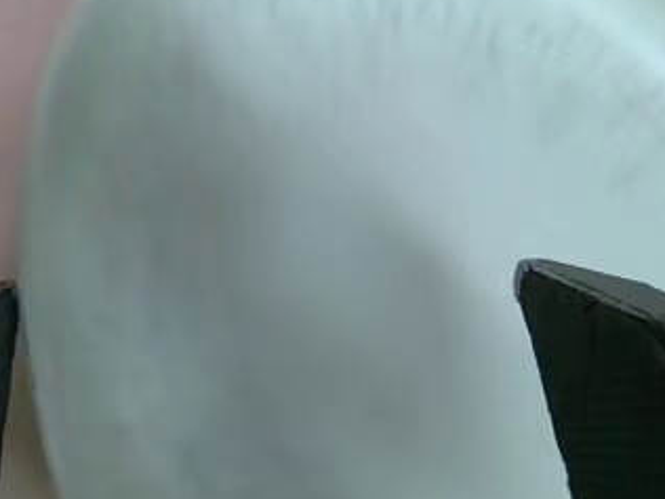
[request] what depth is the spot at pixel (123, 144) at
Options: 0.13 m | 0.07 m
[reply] 0.13 m
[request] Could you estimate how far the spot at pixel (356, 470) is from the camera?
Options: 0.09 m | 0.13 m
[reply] 0.13 m
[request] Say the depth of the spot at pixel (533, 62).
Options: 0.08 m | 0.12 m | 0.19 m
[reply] 0.19 m
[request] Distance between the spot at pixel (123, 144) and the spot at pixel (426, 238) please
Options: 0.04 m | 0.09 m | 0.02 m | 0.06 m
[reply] 0.06 m
